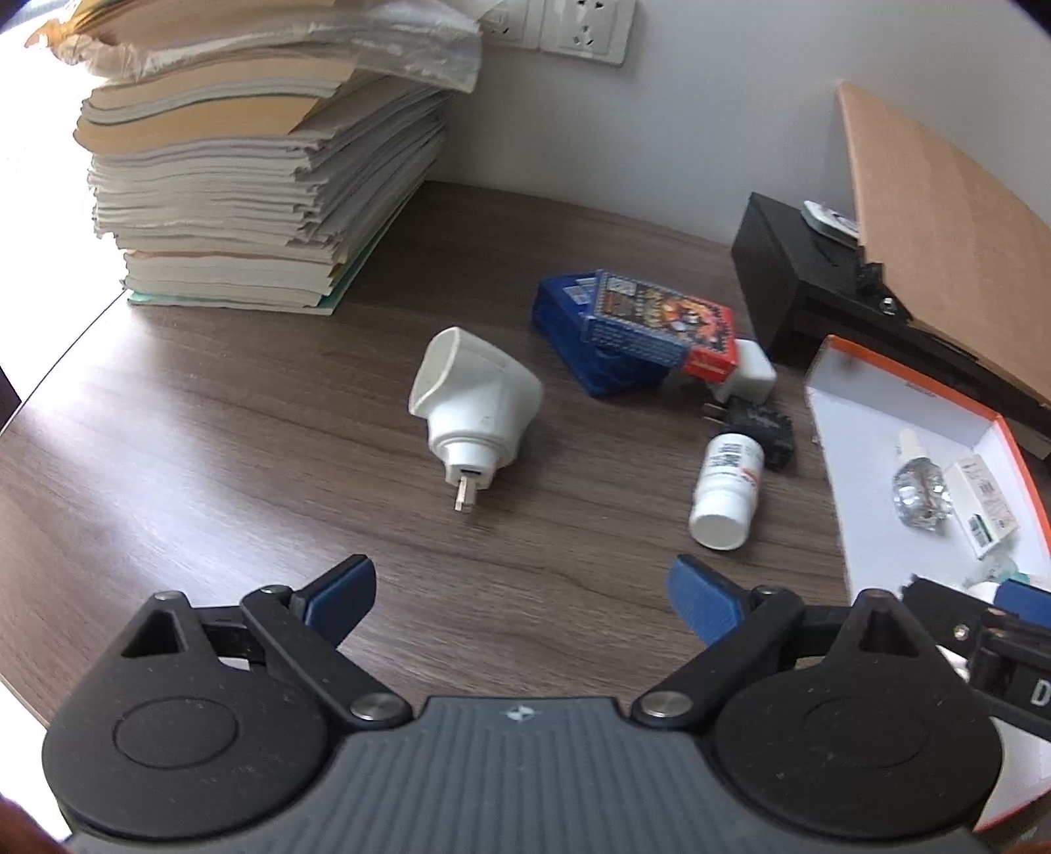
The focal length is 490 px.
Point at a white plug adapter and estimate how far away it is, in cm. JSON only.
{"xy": [474, 410], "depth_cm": 21.4}
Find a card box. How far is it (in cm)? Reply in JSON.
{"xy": [657, 318], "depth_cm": 26.5}
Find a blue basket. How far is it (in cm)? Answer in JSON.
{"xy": [571, 335], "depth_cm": 29.0}
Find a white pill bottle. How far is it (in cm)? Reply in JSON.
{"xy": [726, 496], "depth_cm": 21.8}
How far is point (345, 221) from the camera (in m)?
0.271
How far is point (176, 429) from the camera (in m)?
0.235
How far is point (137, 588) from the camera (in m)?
0.173
